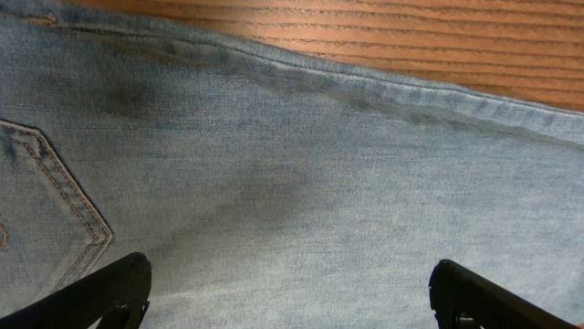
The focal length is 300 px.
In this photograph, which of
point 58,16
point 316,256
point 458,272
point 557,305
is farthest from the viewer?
point 557,305

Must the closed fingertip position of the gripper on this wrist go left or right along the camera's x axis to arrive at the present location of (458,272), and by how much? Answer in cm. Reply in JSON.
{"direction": "right", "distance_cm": 4.7}

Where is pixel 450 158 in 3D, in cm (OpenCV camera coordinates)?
(10.7, -0.5, 20.0)

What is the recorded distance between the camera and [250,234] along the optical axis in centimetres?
18.5

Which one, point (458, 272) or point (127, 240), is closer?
point (458, 272)

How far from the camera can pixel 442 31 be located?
0.17 m

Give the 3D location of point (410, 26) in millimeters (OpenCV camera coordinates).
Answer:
(65, -77, 163)

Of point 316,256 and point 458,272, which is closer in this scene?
point 458,272

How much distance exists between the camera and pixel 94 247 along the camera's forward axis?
0.17m

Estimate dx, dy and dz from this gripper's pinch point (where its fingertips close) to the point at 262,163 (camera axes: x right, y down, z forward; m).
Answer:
(-0.017, -0.035, 0.076)

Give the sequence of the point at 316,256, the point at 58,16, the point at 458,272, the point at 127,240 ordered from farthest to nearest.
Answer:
1. the point at 316,256
2. the point at 127,240
3. the point at 58,16
4. the point at 458,272

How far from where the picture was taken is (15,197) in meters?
0.15

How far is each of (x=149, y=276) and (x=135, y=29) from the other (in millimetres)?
109

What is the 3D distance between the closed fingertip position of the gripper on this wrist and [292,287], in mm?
124

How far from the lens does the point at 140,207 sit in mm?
164

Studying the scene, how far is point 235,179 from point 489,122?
171mm

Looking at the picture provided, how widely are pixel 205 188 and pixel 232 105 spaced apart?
50 mm

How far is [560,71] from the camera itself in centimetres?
19.6

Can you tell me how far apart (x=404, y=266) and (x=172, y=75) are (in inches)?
8.05

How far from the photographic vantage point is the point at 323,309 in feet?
0.73

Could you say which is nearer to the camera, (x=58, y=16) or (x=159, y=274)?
(x=58, y=16)

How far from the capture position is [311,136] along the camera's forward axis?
6.77 inches

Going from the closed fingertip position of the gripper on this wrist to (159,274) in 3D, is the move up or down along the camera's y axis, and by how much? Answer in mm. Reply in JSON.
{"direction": "down", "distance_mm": 33}

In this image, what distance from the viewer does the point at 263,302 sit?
206 millimetres

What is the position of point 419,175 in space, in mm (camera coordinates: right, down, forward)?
(85, 6, 199)

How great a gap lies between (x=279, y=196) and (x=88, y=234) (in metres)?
0.11

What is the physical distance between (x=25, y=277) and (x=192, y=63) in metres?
0.15
